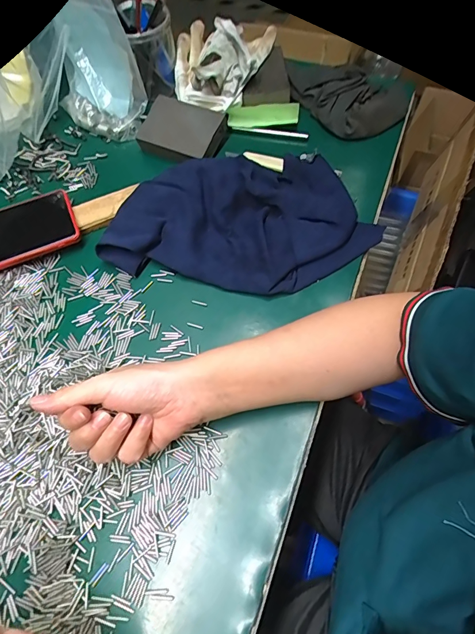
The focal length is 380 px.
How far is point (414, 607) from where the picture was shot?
217 mm

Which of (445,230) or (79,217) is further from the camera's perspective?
(445,230)

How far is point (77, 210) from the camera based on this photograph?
1.477 feet

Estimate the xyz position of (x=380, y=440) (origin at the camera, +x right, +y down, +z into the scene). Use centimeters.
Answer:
(18.9, 16.2, 50.0)

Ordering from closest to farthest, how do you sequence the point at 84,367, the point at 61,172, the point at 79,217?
the point at 84,367 < the point at 79,217 < the point at 61,172

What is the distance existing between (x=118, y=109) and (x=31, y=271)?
0.25m

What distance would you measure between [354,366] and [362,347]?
1.7 centimetres

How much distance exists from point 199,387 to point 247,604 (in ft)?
0.55

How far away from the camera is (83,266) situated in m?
0.43

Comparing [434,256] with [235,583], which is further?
[434,256]

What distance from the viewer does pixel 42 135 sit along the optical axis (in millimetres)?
521

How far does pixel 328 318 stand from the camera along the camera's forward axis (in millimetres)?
325

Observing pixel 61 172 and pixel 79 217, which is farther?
pixel 61 172

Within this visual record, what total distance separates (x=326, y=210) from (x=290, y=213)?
0.04 m

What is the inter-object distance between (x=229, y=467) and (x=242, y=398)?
70 mm

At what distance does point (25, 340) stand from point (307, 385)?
0.951ft

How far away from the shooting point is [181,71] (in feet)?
1.73

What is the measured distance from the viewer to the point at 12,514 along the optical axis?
32.1cm

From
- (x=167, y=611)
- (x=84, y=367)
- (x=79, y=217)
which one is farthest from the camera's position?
(x=79, y=217)

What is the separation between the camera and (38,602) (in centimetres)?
29.3

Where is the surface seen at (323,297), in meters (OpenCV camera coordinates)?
(0.089, -0.020, 0.394)

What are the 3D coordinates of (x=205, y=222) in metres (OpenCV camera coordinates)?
(-0.037, -0.108, 0.435)

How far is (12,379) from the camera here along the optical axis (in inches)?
14.72
